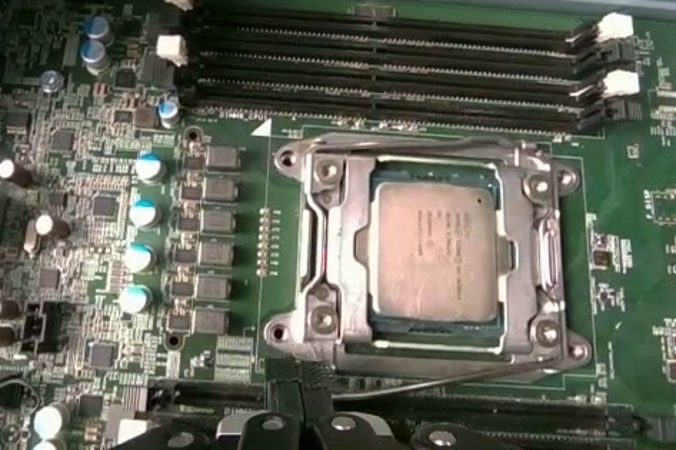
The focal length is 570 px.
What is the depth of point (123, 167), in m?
0.186
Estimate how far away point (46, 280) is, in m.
0.176
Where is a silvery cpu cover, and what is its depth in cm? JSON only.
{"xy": [345, 270], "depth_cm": 17.4}
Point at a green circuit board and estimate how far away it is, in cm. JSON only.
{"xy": [650, 230], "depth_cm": 18.8}
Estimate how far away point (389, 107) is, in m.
0.191
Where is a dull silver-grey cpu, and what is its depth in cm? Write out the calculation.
Pixel: (436, 260)
Endpoints: (433, 182), (433, 320)
Apparent size = 320 - 182 = 138 px
Real size ≈ 4.3 cm
Depth = focal length × real size / apparent size = 570 × 4.3 / 138 = 17.8 cm
